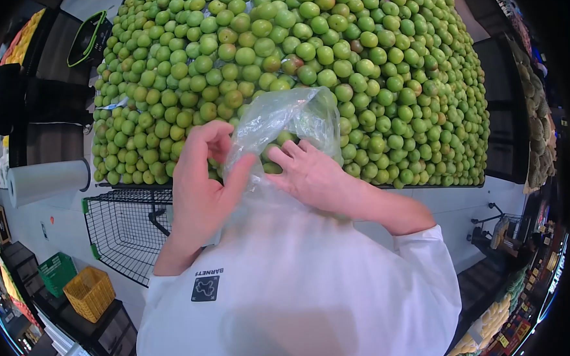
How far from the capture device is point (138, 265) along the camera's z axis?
0.76 metres

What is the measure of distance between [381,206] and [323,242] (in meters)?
0.11

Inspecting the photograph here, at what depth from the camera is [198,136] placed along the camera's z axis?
0.554 ft

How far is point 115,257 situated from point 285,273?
113.0 cm

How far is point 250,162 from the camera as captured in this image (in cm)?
21.6

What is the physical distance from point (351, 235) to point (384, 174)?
10.83 inches

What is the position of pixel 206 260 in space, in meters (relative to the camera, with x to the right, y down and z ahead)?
(-0.100, 0.107, 0.227)

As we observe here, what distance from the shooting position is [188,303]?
0.561 ft

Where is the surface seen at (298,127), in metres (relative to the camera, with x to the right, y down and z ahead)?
(0.022, -0.079, 0.307)

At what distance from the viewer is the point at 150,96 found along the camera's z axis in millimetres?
339

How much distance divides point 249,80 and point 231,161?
0.767ft

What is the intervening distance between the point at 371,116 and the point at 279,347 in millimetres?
421

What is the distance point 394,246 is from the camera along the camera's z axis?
31.1 centimetres

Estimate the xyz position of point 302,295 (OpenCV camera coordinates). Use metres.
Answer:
(0.019, 0.114, 0.169)

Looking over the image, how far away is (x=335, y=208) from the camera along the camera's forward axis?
277 millimetres

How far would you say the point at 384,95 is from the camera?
1.162 ft

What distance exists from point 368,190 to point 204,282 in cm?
24.8

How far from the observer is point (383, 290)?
6.70 inches
